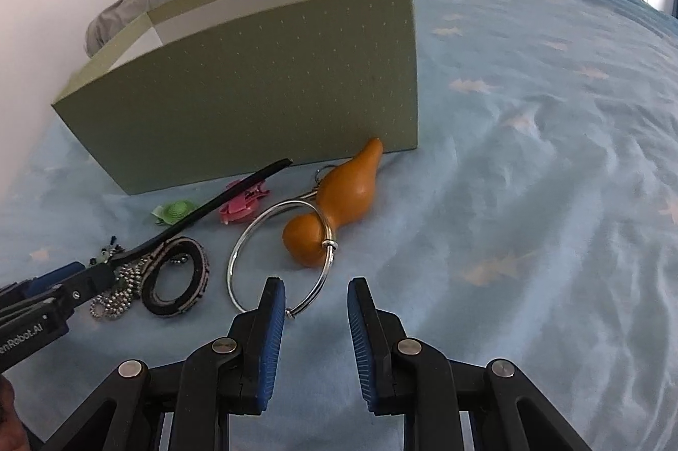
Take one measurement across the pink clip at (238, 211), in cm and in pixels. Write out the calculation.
Real size ≈ 3.5 cm
Edges: (221, 222), (269, 192)
Size in the image = √((269 - 221)² + (222 - 192)²) = 57 px
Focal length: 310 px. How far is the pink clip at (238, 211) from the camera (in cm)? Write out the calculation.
Distance = focal length × real size / size in the image = 310 × 3.5 / 57 = 19.0 cm
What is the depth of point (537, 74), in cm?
20.8
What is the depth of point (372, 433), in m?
0.098
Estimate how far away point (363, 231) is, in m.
0.163
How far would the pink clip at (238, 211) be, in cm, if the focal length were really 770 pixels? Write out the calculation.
Distance = focal length × real size / size in the image = 770 × 3.5 / 57 = 47.3 cm
